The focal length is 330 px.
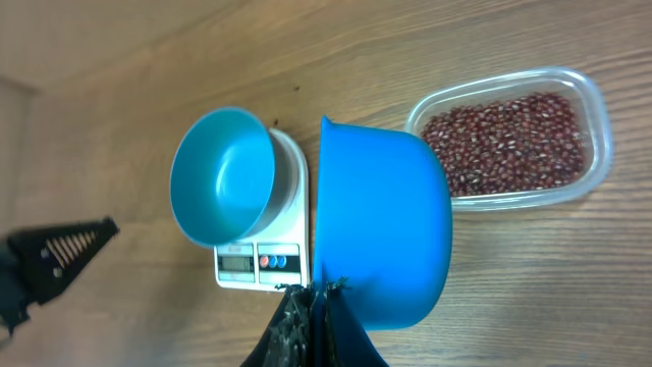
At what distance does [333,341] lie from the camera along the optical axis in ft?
0.205

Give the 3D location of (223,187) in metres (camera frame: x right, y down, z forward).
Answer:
(-0.141, 0.007, 0.467)

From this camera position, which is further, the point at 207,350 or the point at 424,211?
the point at 207,350

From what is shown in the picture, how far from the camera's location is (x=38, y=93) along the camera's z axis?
34.18 inches

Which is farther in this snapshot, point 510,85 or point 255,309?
point 255,309

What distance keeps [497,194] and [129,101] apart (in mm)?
700

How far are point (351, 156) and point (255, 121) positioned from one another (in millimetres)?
301

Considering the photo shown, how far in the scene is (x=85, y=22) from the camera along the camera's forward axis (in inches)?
24.36

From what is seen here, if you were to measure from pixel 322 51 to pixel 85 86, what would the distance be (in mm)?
639

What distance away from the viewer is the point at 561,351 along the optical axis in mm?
301

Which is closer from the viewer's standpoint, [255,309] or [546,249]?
[546,249]

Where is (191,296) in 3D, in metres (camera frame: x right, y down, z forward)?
(-0.208, 0.180, 0.517)

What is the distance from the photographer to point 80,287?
0.657 meters

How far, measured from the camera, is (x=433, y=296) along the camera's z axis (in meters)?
0.102

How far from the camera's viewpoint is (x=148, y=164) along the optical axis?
61.7 cm

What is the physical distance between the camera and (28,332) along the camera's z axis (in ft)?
2.353

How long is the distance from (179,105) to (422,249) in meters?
0.604

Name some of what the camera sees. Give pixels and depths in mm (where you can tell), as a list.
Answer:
- bright blue bowl (225, 178): 467 mm
- dark red beans (505, 143): 307 mm
- clear tub (602, 121)
- small blue scoop (387, 224): 99 mm
- white scale (259, 259): 447 mm
